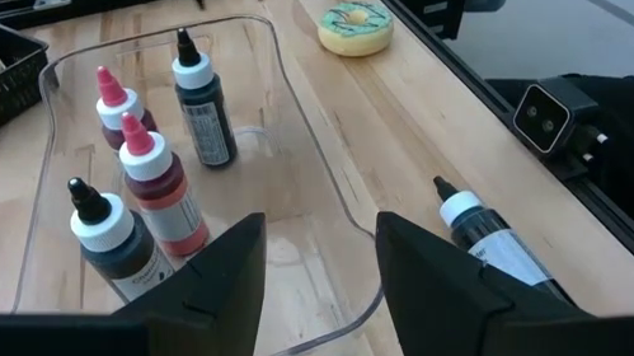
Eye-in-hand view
Input: With a dark bar growing down from the image's top, would the white cap @ 101,235 stay uncovered longer than the donut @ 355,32?
A) no B) yes
Output: B) yes
Input: If a lamp at the camera lit two equally pale objects, which would get less light, the white cap @ 101,235 or the donut?
A) the donut B) the white cap
Output: A) the donut
Input: With left and right reversed by mistake, which of the donut or the dark bottle @ 484,235 would be picked as 'the one on the left'?
A) the donut B) the dark bottle
Output: B) the dark bottle
Input: If this were one lens of a stereo pair, which would show the smaller disparity between left and right images: the dark bottle @ 484,235 or the donut?
A) the donut B) the dark bottle
Output: A) the donut
Input: Seen from in front of a backlit sign showing this photo, does the white cap @ 101,235 appear to the right or left of the donut?
A) left B) right
Output: A) left
Input: Which side of the white cap @ 101,235 needs a block so the dark bottle @ 484,235 can't slide sideways into it, right or left, from the camera's view?
A) right B) left
Output: A) right
